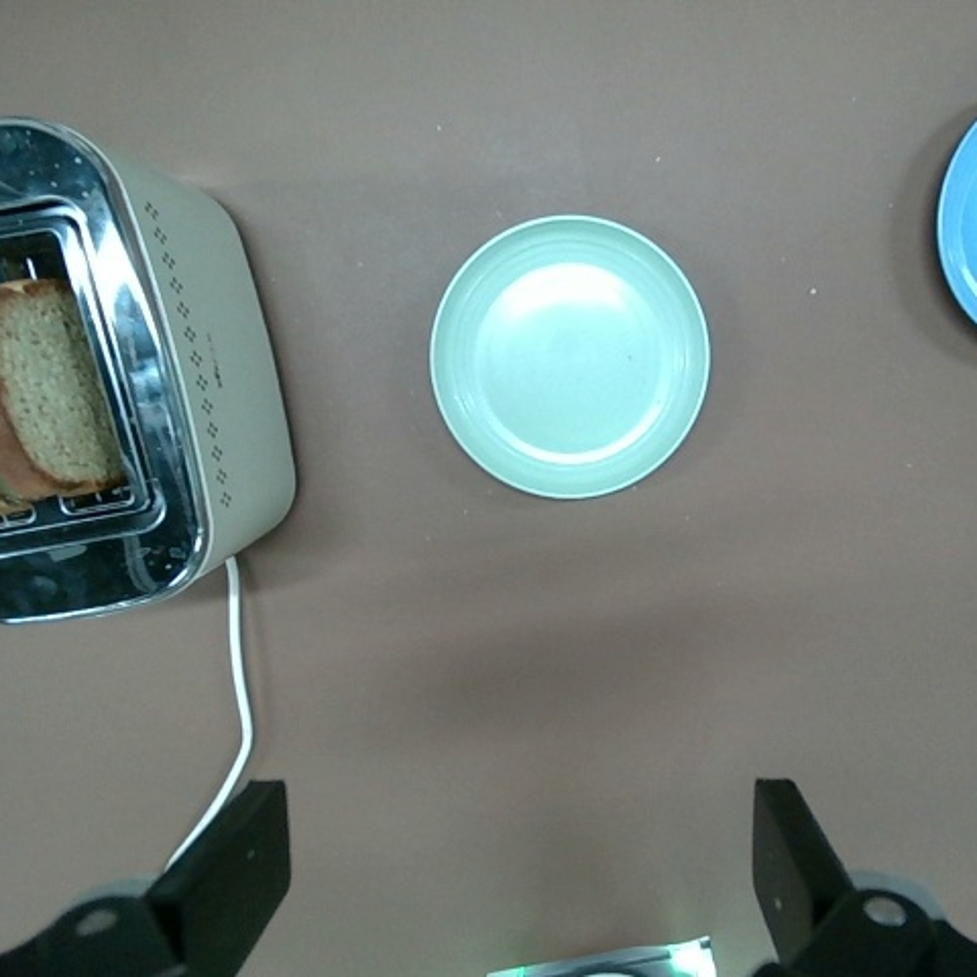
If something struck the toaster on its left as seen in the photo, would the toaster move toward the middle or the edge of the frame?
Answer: the middle
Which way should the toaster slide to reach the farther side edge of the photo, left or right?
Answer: right
